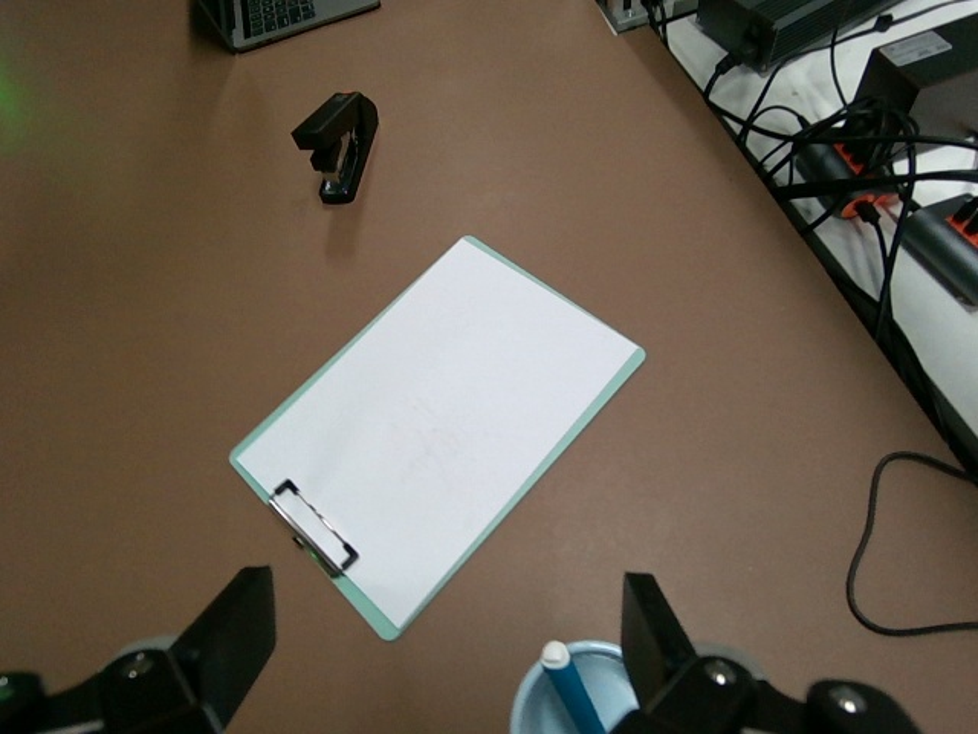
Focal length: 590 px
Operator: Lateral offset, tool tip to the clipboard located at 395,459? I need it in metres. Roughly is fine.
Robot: 0.07 to the left
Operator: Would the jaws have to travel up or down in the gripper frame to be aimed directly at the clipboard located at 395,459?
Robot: down
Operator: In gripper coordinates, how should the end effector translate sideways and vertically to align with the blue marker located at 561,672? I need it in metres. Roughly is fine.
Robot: 0.05 to the right / 0.11 down
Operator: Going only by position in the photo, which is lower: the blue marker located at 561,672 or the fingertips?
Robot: the blue marker located at 561,672
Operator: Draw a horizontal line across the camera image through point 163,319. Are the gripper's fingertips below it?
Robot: yes
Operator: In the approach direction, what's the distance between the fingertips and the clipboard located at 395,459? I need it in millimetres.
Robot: 326
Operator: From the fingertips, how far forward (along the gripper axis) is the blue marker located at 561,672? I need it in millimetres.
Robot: 130
